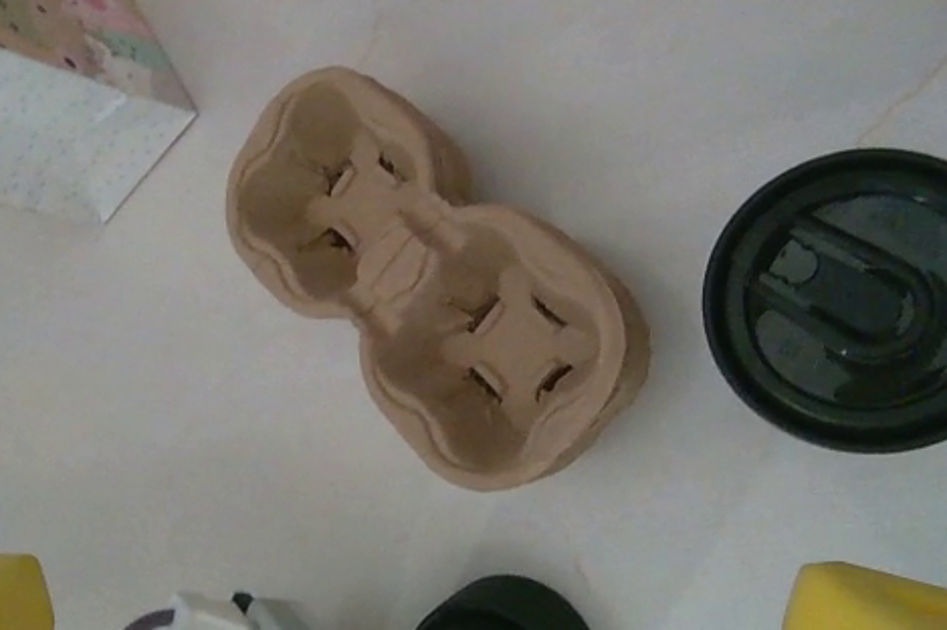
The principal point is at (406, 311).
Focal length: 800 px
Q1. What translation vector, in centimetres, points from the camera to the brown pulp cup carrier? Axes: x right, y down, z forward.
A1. (4.4, 1.3, 36.5)

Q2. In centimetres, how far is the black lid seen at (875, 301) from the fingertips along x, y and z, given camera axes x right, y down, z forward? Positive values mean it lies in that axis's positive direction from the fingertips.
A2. (12.8, -3.6, 12.4)

